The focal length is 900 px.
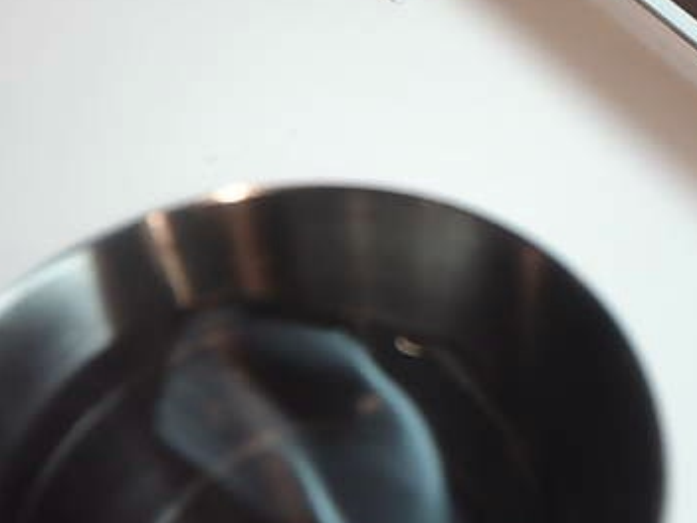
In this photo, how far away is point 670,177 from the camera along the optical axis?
49.1cm

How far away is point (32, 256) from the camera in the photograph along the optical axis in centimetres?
39.1

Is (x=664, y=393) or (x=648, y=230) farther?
(x=648, y=230)

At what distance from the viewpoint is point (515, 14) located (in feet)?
1.80

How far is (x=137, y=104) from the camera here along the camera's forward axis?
449 mm

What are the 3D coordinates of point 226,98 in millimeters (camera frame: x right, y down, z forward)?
(-61, -83, 462)

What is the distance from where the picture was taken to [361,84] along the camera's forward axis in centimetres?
48.6

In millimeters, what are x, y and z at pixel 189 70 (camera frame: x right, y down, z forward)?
(-81, -98, 469)

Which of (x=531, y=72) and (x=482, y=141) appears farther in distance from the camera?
(x=531, y=72)

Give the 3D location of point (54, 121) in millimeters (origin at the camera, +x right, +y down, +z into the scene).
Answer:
(-135, -65, 434)

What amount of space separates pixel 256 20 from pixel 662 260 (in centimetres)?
25.5

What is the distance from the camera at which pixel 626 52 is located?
54.8cm

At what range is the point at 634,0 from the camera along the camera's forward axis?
0.58m

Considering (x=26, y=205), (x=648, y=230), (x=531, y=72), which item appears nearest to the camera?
(x=26, y=205)

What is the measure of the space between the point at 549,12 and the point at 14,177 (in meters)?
0.33

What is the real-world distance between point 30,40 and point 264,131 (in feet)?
0.40

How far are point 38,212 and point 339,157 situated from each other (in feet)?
0.46

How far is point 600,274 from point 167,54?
9.75 inches

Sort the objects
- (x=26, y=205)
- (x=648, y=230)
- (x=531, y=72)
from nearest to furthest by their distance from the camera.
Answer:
(x=26, y=205), (x=648, y=230), (x=531, y=72)

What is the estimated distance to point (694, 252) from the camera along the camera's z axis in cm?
46.0

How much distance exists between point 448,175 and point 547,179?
56 mm

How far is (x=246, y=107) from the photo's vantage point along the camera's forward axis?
461 millimetres
